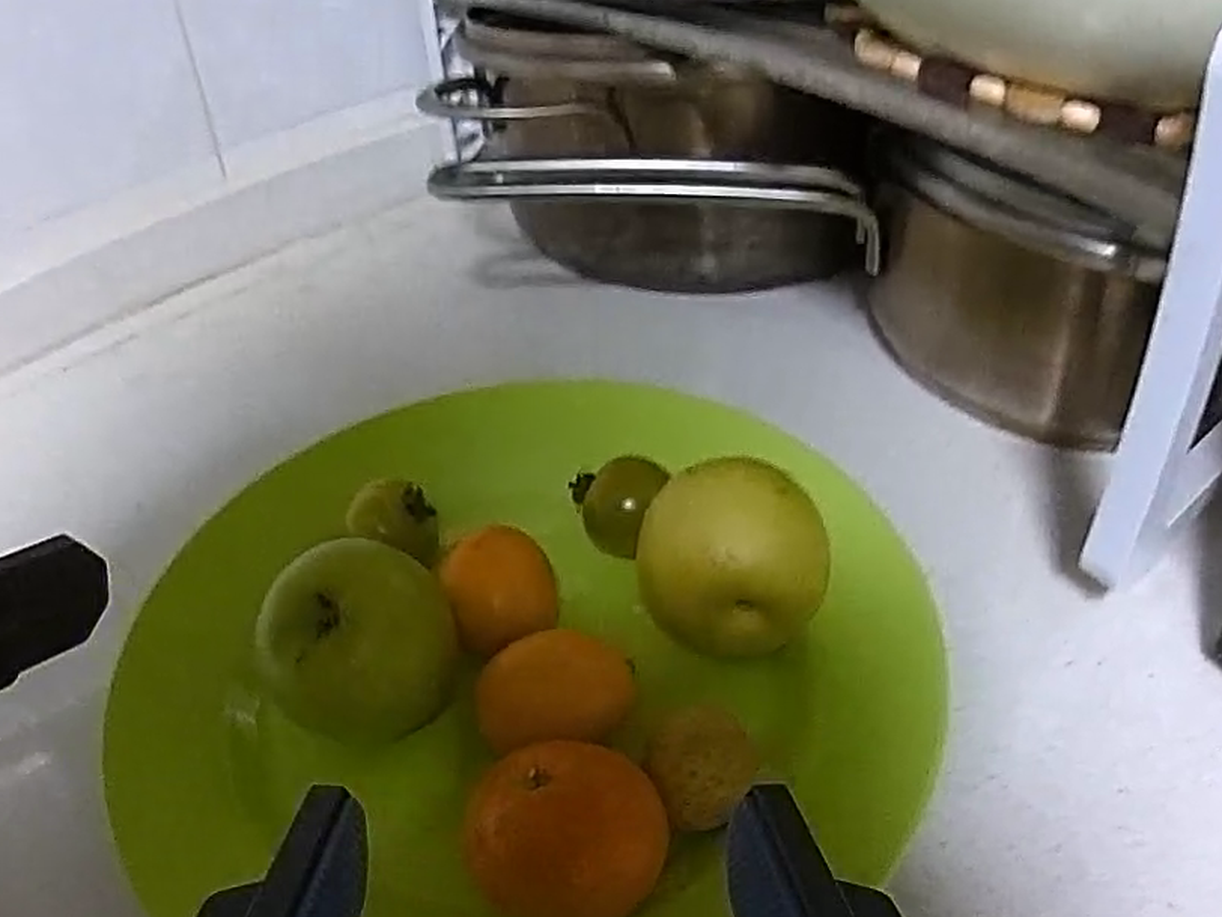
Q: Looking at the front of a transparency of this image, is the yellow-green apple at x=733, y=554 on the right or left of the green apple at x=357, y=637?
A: right
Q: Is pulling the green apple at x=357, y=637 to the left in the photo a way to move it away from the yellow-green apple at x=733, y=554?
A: yes
